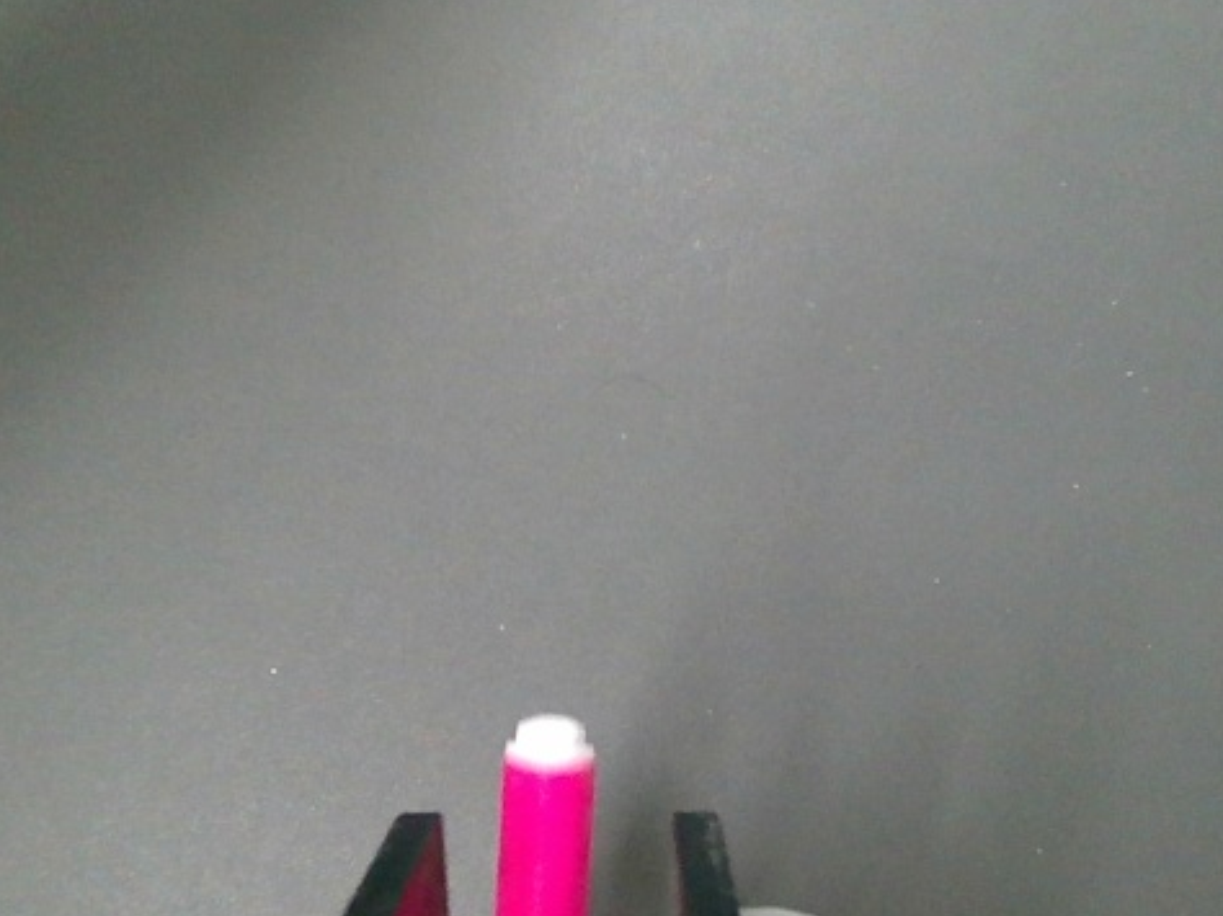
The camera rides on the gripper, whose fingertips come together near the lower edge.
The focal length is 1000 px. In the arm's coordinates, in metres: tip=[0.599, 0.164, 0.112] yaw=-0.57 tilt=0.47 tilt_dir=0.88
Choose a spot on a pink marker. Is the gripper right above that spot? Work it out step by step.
Pink marker: at (543, 912)
Where the gripper would land: (559, 913)
Gap right in the picture ≈ -0.002 m
Gap up in the picture ≈ 0.000 m
Picture right, in the arm's axes = (cos(yaw), sin(yaw)) = (cos(-0.57), sin(-0.57)) = (0.842, -0.540)
Picture up, in the arm's axes = (-sin(yaw), cos(yaw)) = (0.540, 0.842)
Move = gap right × picture right + gap up × picture up = -0.002 × (0.842, -0.540) + 0.000 × (0.540, 0.842) = (-0.002, 0.001) m
Goal = tip + move = (0.599, 0.164) + (-0.002, 0.001) = (0.597, 0.165) m
Distance to move = √((-0.002)² + 0.001²) = 0.002 m
Lined up (within 0.02 m)? 0.002 < 0.02, so yes
